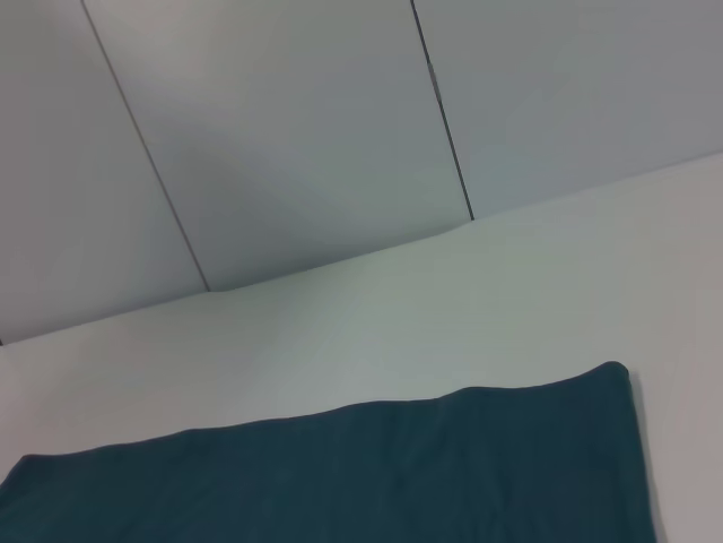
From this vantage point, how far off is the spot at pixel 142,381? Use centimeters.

73.6 centimeters

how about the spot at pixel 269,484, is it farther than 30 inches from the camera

no

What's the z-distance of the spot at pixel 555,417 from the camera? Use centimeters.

43.1 centimeters

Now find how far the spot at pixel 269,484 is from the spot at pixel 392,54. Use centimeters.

51.2 centimeters

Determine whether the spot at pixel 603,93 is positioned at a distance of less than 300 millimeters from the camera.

no

